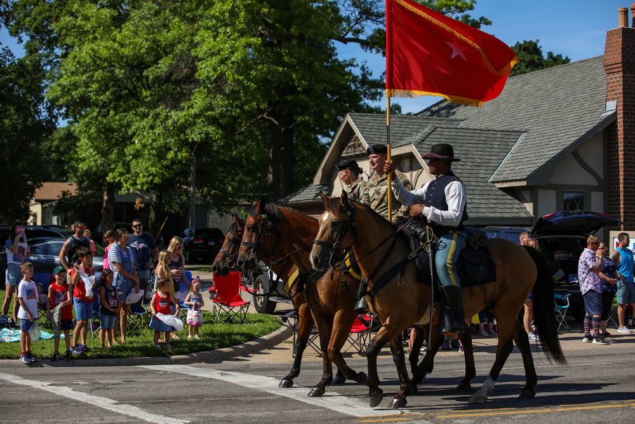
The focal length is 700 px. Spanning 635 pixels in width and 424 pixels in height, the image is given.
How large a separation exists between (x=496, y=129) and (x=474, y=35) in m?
14.9

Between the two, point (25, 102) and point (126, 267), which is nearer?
point (126, 267)

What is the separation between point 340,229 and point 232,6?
22.3 m

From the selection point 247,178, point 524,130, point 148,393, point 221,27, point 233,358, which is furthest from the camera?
point 247,178

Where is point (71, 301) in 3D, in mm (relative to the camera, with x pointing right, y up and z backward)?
(-4039, -1470, -11508)

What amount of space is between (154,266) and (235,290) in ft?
6.42

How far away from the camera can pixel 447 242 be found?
8.12 m

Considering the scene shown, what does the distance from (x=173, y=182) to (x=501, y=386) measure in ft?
98.9

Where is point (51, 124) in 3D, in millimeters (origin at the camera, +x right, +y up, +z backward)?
(-13872, 4574, -36594)

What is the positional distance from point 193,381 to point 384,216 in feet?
11.6

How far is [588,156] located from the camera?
22.0m

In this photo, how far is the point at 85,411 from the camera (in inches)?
296

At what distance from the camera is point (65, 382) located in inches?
373

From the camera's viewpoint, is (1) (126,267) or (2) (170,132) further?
(2) (170,132)

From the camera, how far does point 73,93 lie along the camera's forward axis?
30.5 meters

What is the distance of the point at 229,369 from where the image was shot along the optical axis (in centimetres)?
1116

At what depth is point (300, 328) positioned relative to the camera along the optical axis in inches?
374

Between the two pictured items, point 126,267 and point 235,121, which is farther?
point 235,121

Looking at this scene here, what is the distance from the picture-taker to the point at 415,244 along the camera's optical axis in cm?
818

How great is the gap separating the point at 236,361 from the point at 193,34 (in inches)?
872

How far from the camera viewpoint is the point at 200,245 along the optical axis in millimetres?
41125

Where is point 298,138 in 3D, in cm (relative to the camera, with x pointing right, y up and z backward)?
(-96, 363, -3488)

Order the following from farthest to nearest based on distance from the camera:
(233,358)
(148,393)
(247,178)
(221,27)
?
(247,178)
(221,27)
(233,358)
(148,393)
